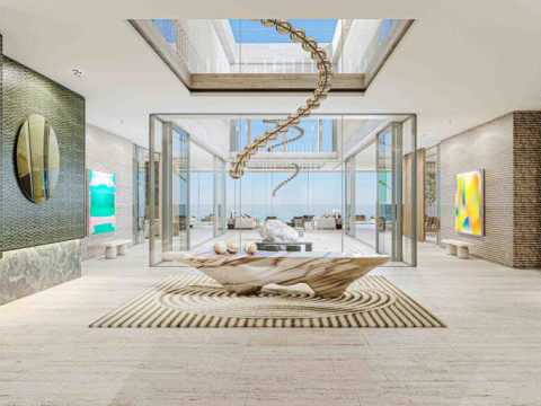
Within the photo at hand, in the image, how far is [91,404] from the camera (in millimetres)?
2520

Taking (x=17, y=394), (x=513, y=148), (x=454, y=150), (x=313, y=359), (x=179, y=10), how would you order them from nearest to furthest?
(x=17, y=394) < (x=313, y=359) < (x=179, y=10) < (x=513, y=148) < (x=454, y=150)

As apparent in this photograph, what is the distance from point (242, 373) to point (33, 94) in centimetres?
466

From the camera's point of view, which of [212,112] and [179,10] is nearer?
[179,10]

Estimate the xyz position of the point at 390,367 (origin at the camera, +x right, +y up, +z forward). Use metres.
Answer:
(0.90, -1.22, 3.02)

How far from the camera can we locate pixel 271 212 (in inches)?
598

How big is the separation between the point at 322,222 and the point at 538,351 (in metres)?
14.8

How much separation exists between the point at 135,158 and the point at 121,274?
577 cm

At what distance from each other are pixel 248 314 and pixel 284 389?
72.9 inches

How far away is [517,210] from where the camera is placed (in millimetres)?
7655

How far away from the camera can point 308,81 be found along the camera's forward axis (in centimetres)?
646

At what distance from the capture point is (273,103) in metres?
7.09

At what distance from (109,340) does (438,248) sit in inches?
377

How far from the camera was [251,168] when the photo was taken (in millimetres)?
16593

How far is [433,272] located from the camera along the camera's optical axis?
725cm

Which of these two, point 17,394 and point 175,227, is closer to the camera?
point 17,394

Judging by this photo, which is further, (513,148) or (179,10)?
(513,148)

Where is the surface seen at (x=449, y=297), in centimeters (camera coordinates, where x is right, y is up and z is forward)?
(234, -123, 527)

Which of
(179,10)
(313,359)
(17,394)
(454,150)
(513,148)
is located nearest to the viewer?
(17,394)

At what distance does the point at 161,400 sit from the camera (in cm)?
256

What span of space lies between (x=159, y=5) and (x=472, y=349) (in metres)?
4.02

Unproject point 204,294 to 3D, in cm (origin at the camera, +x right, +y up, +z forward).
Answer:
(-88, -123, 552)

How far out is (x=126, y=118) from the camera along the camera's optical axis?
8585 millimetres
